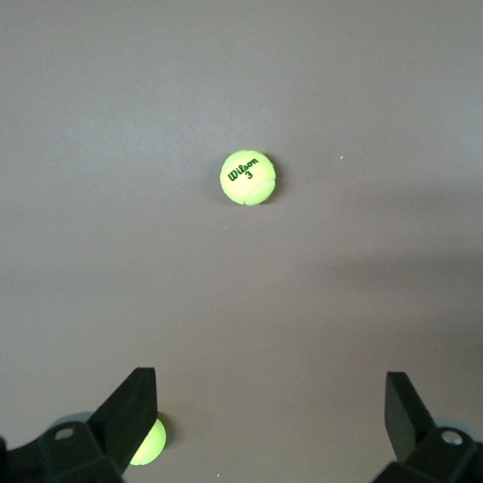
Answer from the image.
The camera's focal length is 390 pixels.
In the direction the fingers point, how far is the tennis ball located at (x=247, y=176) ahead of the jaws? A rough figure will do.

12 in

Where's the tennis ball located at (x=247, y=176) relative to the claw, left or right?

Left

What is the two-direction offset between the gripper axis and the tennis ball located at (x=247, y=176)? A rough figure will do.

2 in to the left and 5 in up

